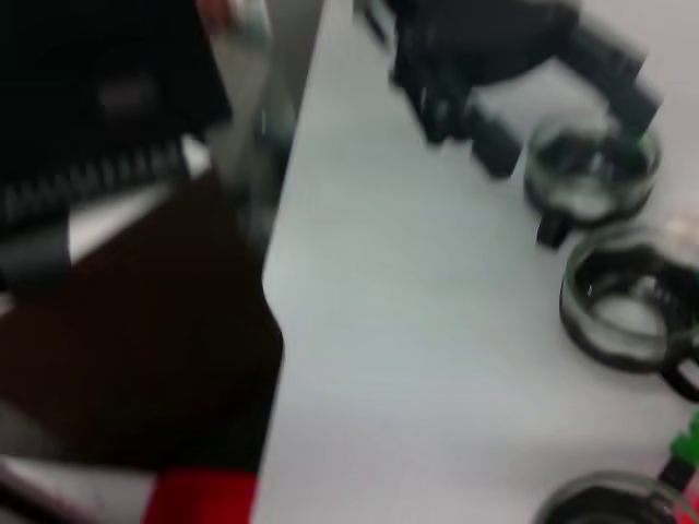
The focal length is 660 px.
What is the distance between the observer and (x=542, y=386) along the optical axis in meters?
0.35

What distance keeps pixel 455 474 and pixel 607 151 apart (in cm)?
21.2

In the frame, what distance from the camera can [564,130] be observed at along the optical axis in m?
0.41

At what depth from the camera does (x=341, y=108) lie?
49.9 centimetres

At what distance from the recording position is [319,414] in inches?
14.02

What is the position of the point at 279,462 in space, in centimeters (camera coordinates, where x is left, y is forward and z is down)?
(4.0, 34.3, 10.3)

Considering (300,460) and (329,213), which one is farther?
(329,213)

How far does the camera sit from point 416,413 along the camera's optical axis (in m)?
0.35

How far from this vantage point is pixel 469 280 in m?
0.40

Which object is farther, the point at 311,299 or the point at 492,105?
the point at 492,105

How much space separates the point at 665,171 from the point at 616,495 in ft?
0.75

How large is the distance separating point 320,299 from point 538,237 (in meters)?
0.14

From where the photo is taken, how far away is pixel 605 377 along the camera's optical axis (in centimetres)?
35.1

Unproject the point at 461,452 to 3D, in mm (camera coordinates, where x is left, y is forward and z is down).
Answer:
(-53, 336, 95)

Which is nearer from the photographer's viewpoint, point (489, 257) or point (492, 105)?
point (489, 257)

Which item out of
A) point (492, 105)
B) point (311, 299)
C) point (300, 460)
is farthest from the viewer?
point (492, 105)

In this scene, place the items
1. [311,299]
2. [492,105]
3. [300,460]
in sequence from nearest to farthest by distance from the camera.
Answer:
[300,460]
[311,299]
[492,105]

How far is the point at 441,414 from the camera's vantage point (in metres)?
0.35

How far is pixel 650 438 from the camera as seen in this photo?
330mm

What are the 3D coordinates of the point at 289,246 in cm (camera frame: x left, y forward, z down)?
(4.3, 42.6, -1.2)

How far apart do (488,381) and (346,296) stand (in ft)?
0.32

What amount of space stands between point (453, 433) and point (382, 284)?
0.332 ft

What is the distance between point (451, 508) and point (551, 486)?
4.9 cm
